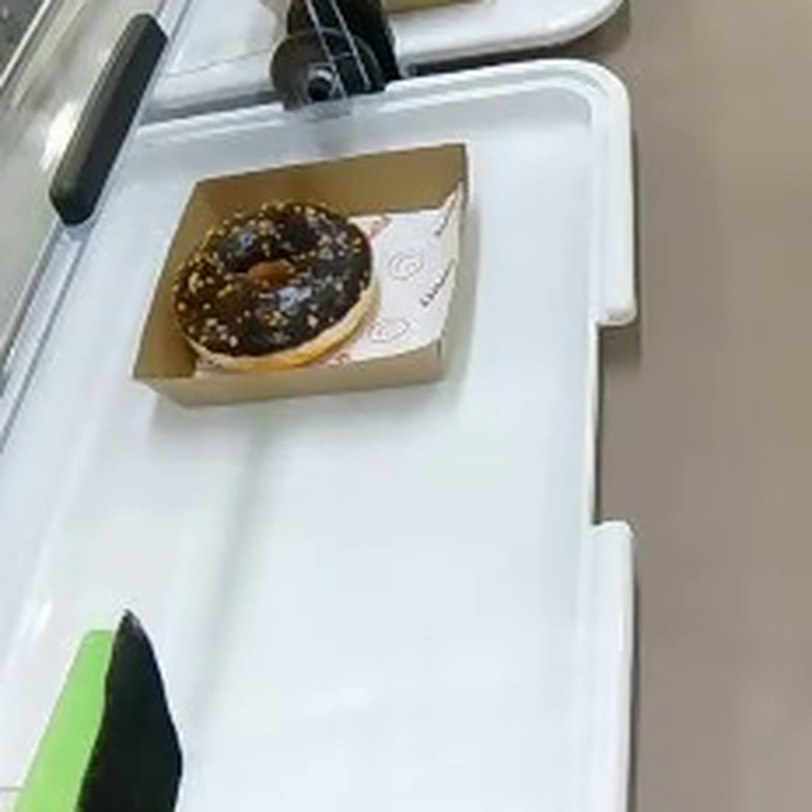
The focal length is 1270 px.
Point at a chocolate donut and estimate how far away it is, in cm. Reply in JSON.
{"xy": [278, 281], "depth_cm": 56.4}
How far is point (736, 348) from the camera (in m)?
0.51
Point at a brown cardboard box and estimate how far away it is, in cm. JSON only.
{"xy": [397, 180], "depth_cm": 60.6}
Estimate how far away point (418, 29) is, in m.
0.70
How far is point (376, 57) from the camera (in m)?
0.65
